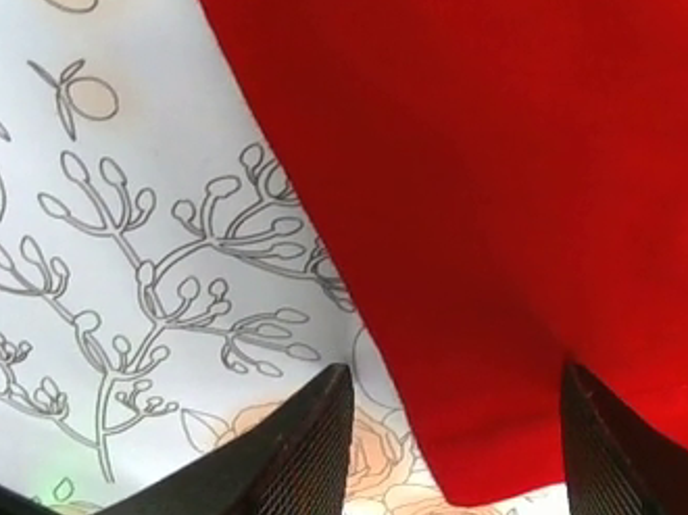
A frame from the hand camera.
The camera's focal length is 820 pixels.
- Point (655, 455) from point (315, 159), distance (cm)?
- Estimated: 6.2 centimeters.
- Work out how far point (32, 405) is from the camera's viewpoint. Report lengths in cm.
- Around 16.9 centimeters.
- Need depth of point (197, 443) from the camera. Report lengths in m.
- Estimated at 0.174 meters.
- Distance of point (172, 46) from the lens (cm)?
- Depth: 11.1 centimeters.
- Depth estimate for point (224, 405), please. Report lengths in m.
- Maybe 0.164 meters.
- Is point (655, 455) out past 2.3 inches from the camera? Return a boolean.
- True
